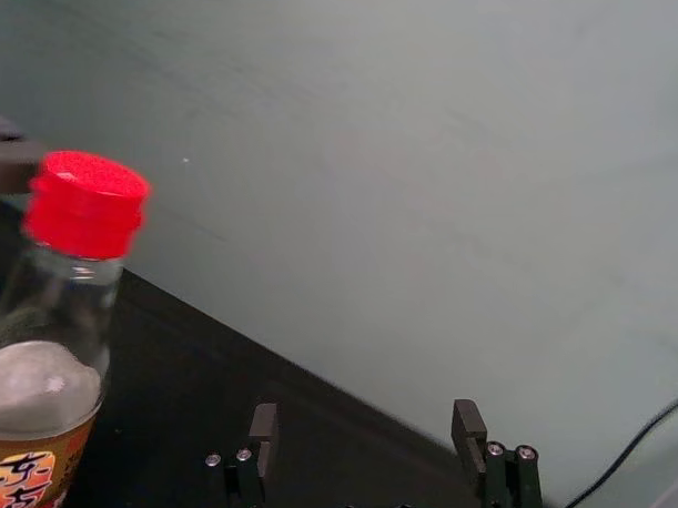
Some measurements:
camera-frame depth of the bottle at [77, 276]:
132 millimeters
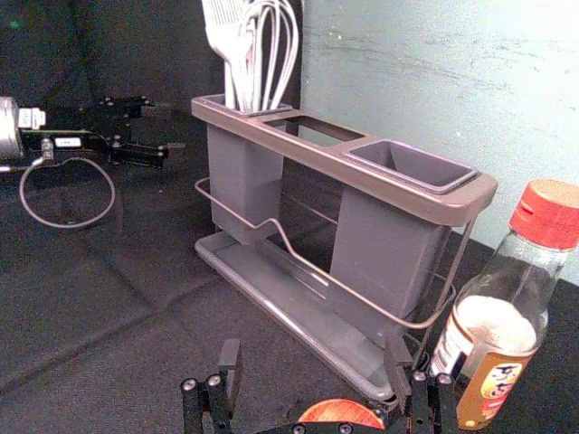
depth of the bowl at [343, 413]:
209 millimeters
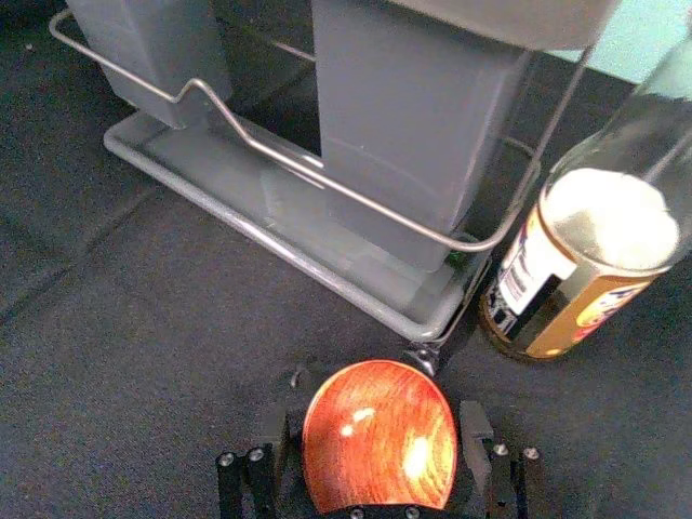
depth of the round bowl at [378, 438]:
168 millimeters
